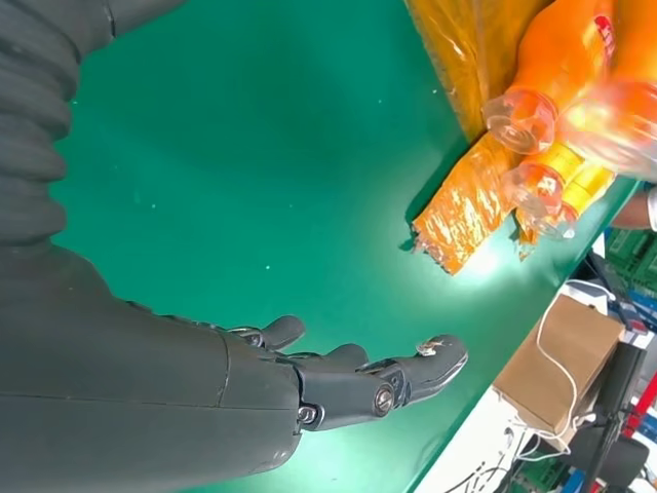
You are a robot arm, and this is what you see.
Estimate the distance between the camera and pixel (537, 66). Answer in inches. Tell me briefly. -> About 13.4 inches from the camera.
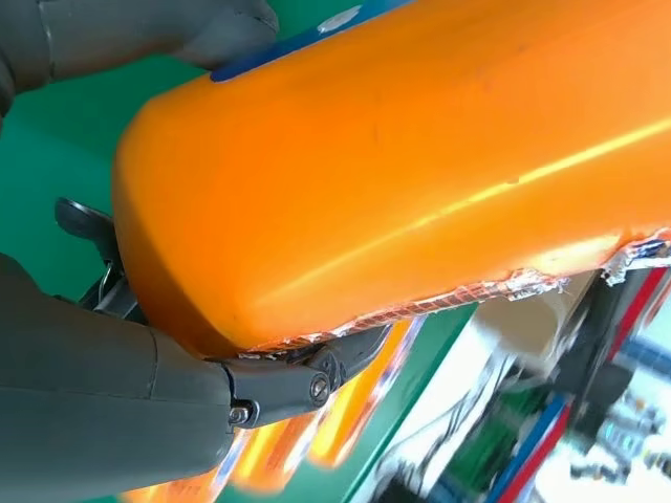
Estimate the distance between the camera and pixel (101, 147). Answer in inches. Tell me briefly. -> About 8.6 inches from the camera.
